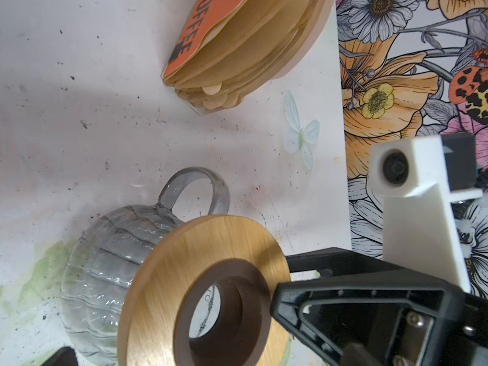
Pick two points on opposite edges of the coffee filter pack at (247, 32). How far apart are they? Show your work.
Physical span ≈ 10.9 cm
Edge pixels: (196, 4), (299, 61)
Span in pixels = sqrt((299 - 196)^2 + (61 - 4)^2) = 118 px
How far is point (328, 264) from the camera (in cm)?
18.0
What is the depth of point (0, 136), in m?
0.17
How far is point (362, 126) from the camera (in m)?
0.57
